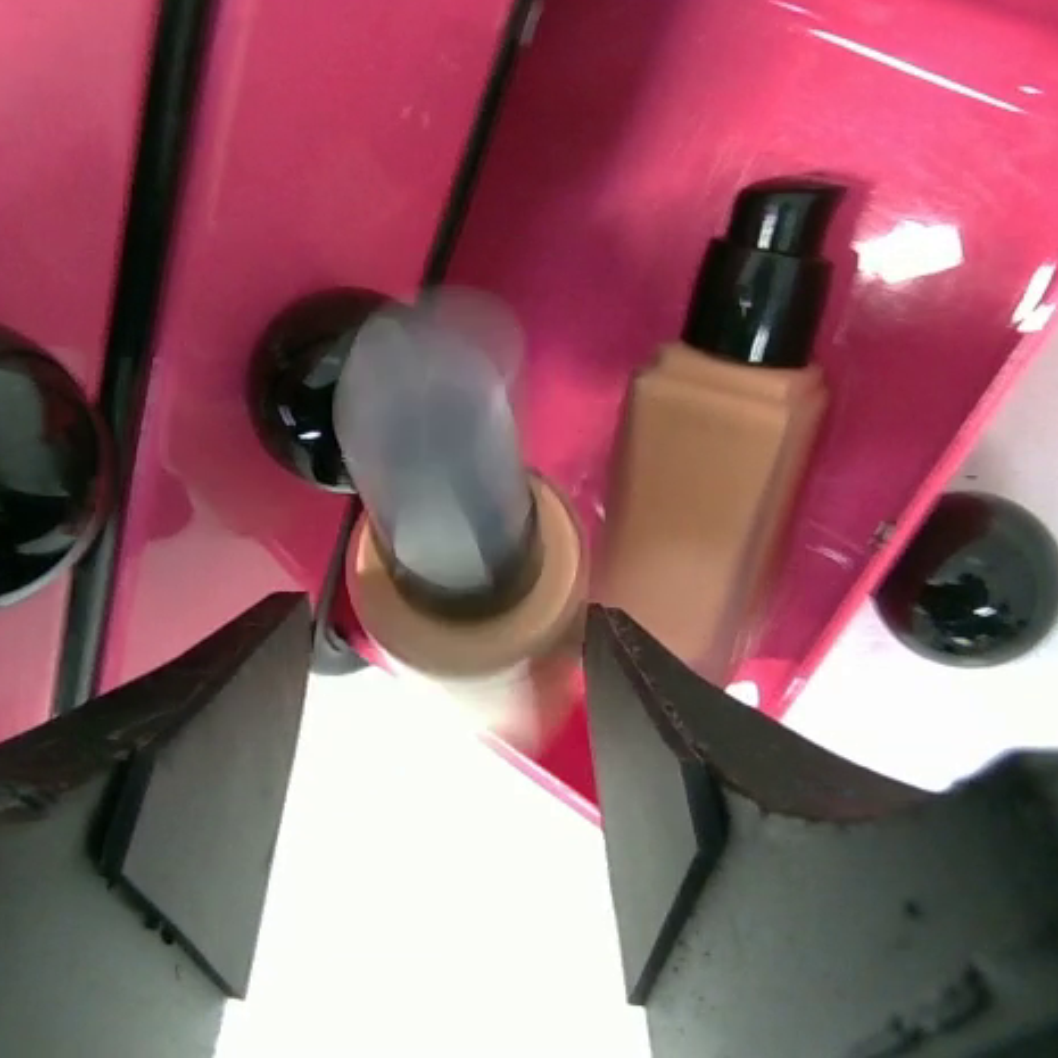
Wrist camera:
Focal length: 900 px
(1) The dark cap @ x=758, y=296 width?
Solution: 0.8 inches
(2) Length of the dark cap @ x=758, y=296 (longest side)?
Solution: 1.2 inches
